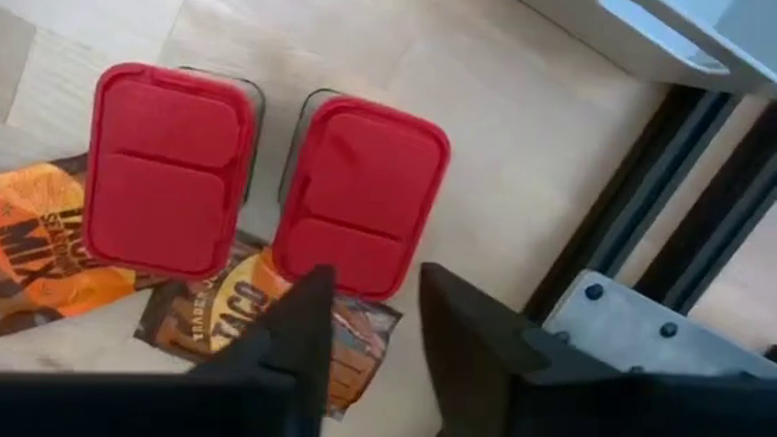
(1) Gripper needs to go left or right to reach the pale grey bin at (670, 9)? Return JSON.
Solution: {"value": "right"}
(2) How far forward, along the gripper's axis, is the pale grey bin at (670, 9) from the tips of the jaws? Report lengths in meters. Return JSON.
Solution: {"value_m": 0.060}
